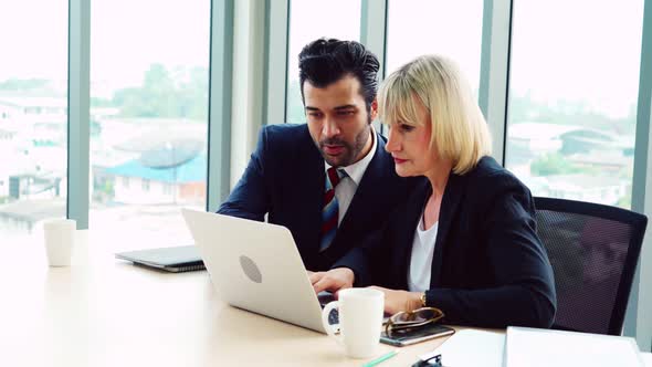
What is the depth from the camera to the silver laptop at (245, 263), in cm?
240.2
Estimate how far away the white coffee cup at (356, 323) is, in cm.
221.4
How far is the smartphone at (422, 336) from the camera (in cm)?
232.5
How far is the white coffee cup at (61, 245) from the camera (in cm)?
280.0
